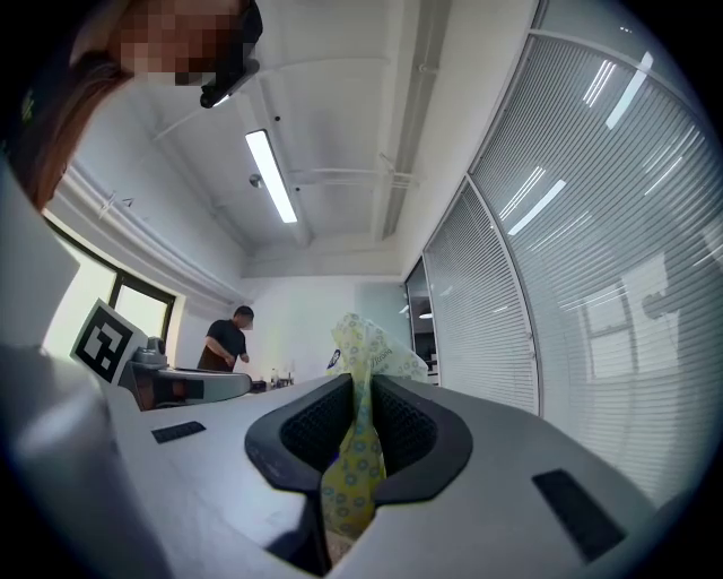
What's the distance from my viewpoint to pixel x=345, y=135? (Unit: meters) Round it. Tell me briefly.
Roughly 1.7 m from the viewpoint.
What's the distance from my viewpoint to pixel x=376, y=171? (Unit: meters) Round it. Tell me briefly.
Roughly 1.9 m from the viewpoint.
What's the distance from my viewpoint to pixel x=362, y=192? (Unit: meters) Round it. Tell me briefly.
Roughly 2.6 m from the viewpoint.
What's the distance from my viewpoint to pixel x=337, y=241? (Unit: meters) Round it. Tell me briefly.
Roughly 3.4 m from the viewpoint.
What's the distance from my viewpoint to pixel x=268, y=205? (Unit: meters) Round it. Tell me briefly.
Roughly 2.4 m from the viewpoint.
What's the distance from my viewpoint to pixel x=377, y=279? (Unit: meters) Round it. Tell me briefly.
Roughly 2.9 m from the viewpoint.
Range to pixel x=332, y=279? (Unit: meters) Round it. Tell me briefly.
2.9 m or so.
Pixel x=377, y=279 is how far from pixel x=362, y=192? (Unit: meters) Round it. Tell me briefly.
The distance is about 1.5 m.
